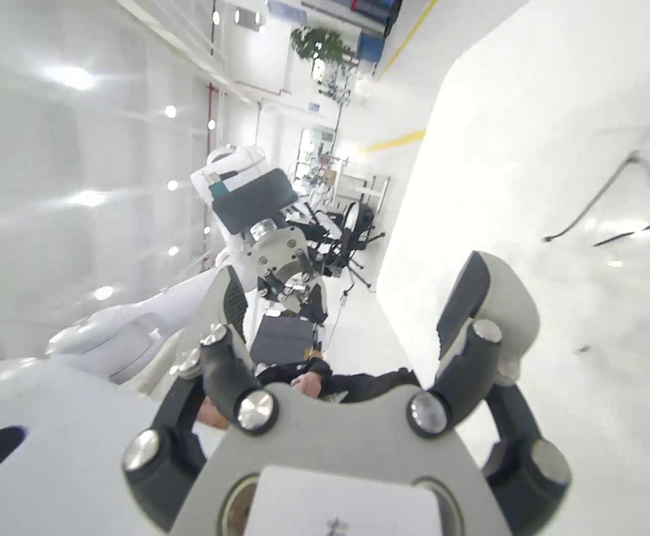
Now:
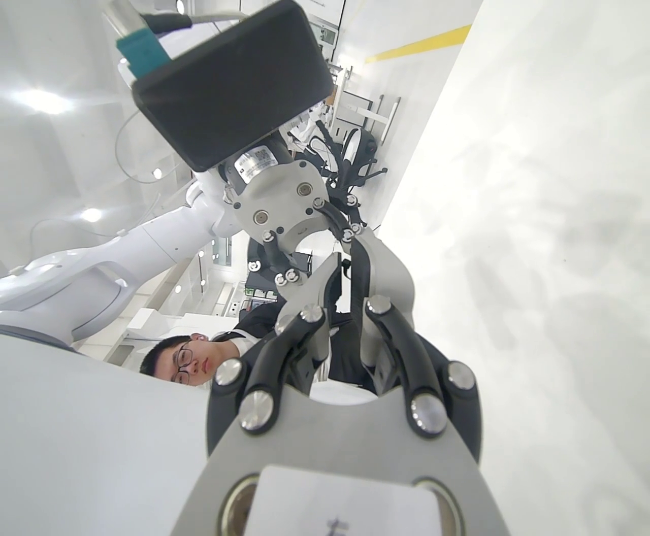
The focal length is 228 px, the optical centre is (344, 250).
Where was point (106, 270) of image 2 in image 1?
[148, 321]
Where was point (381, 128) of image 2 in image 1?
[376, 201]
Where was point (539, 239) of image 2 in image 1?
hidden
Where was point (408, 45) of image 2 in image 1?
[391, 141]
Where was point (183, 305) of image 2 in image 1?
hidden
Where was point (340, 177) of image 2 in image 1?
[342, 243]
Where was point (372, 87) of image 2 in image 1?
[366, 170]
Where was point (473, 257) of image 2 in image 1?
[444, 292]
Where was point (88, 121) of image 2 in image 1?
[122, 207]
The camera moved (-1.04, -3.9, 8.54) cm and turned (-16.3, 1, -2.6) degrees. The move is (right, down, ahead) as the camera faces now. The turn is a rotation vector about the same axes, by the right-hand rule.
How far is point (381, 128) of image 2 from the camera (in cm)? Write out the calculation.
In image 1: (376, 201)
Lens distortion: small
With the camera's turn undone = (376, 201) rotated by (16.3, -1, 2.6) degrees = (379, 129)
Shift in x = 379 − 381 = -2 px, too small to triangulate
Depth by eye ≈ 279.2 cm
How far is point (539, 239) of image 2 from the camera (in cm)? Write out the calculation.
In image 1: hidden, so can't triangulate
Depth by eye ≈ 21.7 cm
